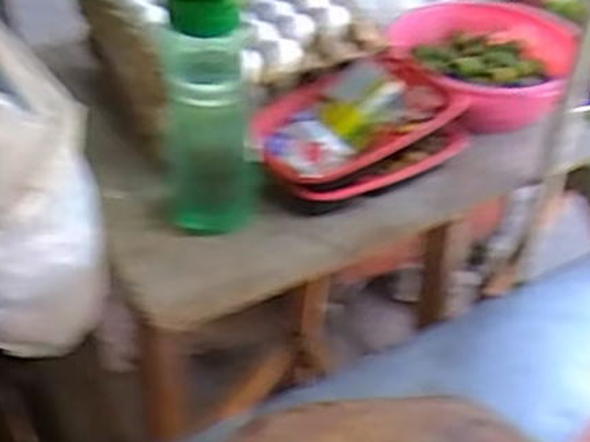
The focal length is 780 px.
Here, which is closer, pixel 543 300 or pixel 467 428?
pixel 467 428

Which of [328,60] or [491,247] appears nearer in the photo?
[328,60]

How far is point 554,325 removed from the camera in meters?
0.90

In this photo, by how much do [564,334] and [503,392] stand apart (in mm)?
114

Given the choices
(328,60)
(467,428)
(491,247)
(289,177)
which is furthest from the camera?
(491,247)

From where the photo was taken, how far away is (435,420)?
69.3cm

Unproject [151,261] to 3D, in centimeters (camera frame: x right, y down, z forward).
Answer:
(-13.9, 4.0, 77.0)

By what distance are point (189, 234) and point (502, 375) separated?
36.9 cm

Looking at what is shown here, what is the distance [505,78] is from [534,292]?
0.26 m

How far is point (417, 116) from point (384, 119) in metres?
0.04

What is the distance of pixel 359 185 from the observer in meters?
0.80

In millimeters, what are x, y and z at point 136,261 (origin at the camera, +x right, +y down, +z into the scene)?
(-153, 39, 764)

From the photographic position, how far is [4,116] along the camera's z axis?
731 mm

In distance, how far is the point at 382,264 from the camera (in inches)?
71.61

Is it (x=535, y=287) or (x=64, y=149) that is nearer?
(x=64, y=149)

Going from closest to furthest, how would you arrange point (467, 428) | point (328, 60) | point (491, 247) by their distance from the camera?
point (467, 428) → point (328, 60) → point (491, 247)

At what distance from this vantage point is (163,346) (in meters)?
1.21

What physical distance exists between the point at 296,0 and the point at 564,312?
1.608 feet

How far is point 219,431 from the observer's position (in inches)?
30.00

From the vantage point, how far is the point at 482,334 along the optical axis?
86.4cm

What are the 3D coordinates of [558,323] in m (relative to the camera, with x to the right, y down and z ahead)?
(0.307, 0.120, 0.898)

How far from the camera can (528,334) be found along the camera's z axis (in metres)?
0.87

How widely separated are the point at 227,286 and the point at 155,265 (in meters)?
0.07
